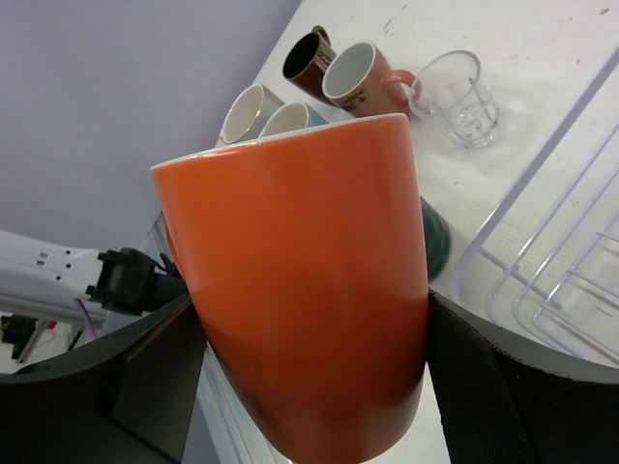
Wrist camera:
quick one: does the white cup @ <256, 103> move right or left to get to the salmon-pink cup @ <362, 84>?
Right.

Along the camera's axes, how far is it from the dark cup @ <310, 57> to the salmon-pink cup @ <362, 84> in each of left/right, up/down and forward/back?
Right 0.052 m, then down 0.081 m, then back 0.113 m.

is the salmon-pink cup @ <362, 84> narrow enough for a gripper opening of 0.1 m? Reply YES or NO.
YES.

